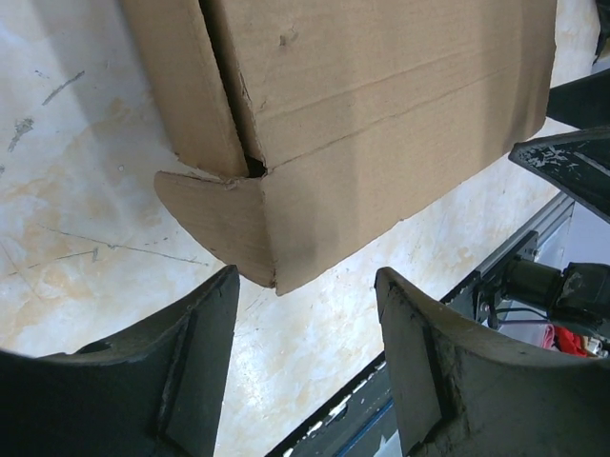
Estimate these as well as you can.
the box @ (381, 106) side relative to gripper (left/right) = right
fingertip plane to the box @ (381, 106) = 5.4 cm
